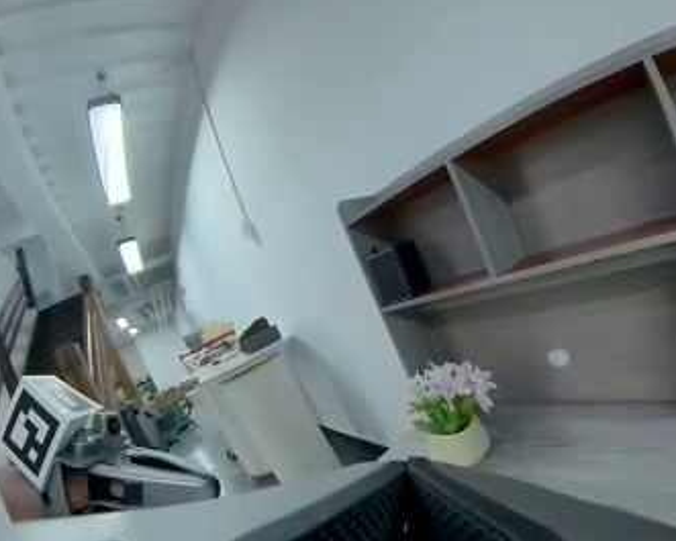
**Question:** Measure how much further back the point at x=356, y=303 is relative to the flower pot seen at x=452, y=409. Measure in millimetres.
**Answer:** 601 mm.

